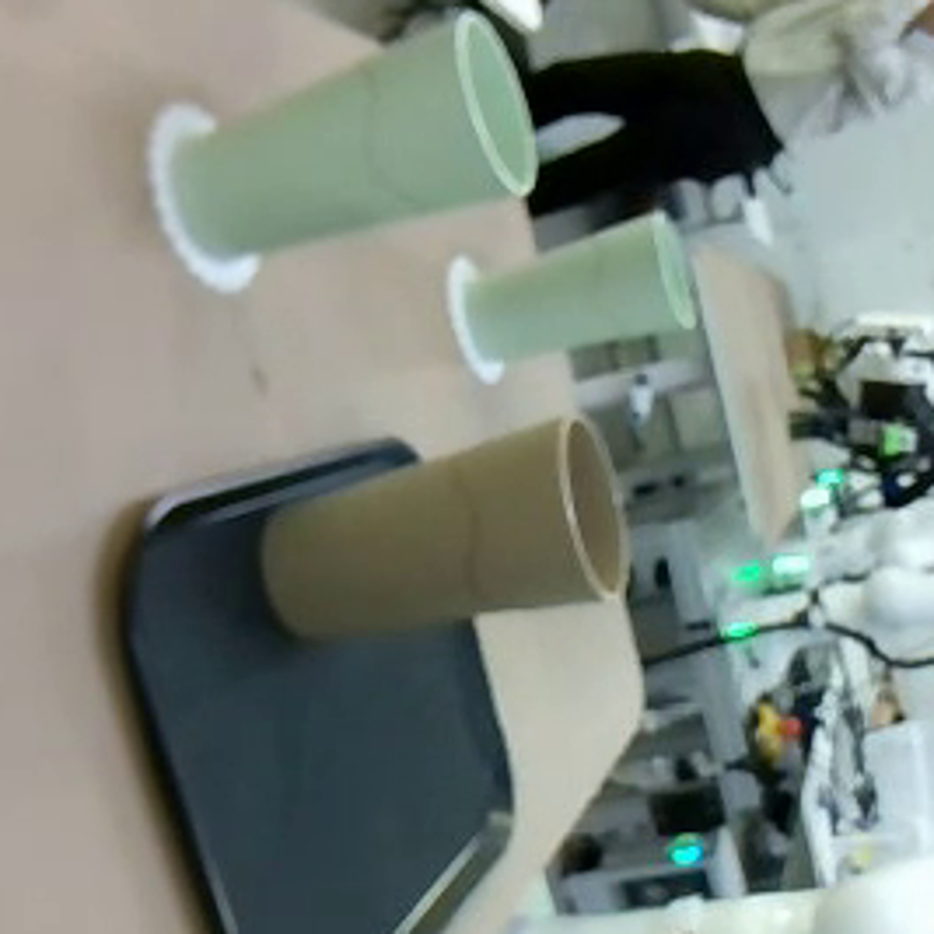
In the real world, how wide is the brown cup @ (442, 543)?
2.9 inches
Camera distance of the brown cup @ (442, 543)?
21.9 inches
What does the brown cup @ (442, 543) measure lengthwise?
6.8 inches
